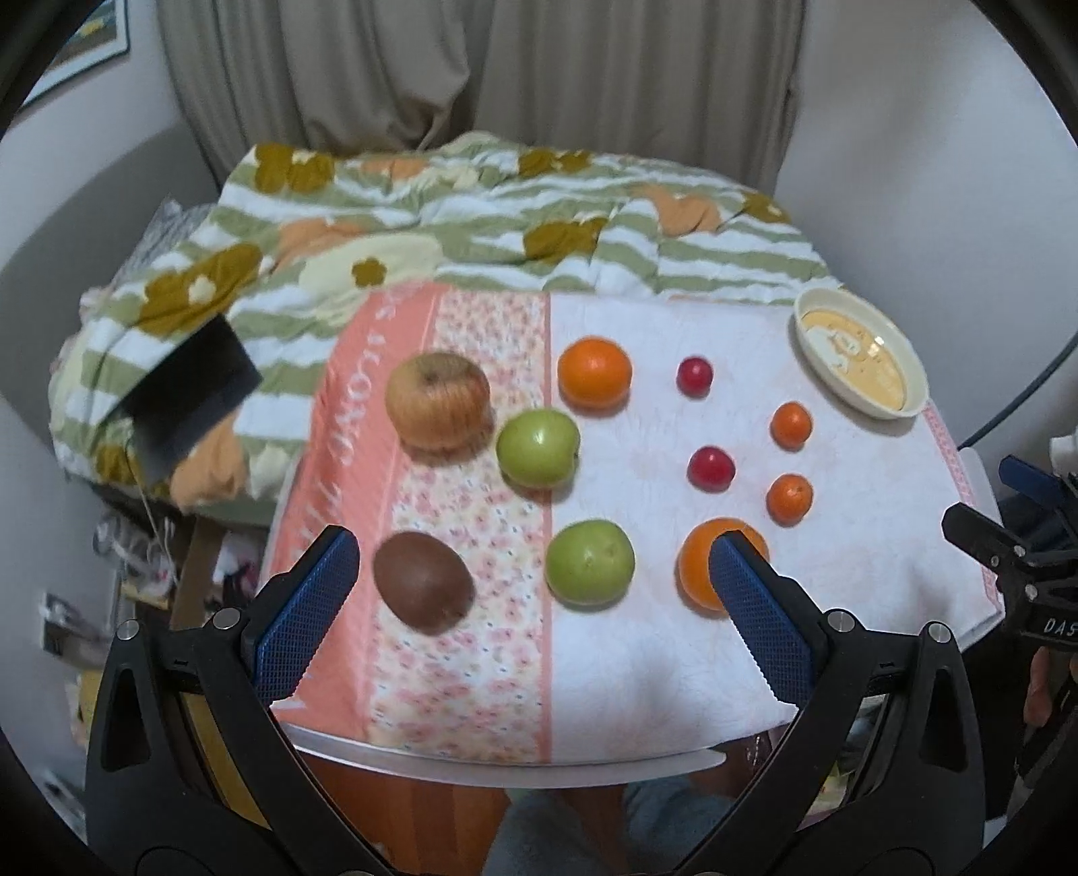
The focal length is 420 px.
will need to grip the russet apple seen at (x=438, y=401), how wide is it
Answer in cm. 7.0
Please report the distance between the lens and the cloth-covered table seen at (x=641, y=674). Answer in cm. 20.8
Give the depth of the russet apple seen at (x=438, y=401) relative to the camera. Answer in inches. 10.1
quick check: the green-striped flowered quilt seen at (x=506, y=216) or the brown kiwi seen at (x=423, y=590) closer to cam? brown kiwi
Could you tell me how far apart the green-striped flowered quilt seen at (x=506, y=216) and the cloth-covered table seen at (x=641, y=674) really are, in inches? 33.7
